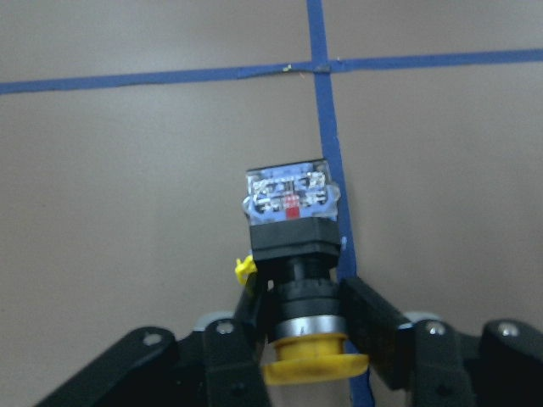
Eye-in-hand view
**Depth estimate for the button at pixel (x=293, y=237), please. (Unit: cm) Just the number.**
14

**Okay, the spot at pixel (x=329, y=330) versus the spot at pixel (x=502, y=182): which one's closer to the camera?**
spot at pixel (x=329, y=330)

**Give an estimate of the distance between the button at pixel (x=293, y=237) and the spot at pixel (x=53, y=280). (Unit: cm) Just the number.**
12

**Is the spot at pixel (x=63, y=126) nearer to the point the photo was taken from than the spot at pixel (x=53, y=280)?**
No.

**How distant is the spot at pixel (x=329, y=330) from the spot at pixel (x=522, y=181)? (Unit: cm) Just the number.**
14

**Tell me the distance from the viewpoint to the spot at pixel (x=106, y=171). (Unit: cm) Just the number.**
20

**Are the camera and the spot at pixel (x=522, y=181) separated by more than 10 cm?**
Yes.

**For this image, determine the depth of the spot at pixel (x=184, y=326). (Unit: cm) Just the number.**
17

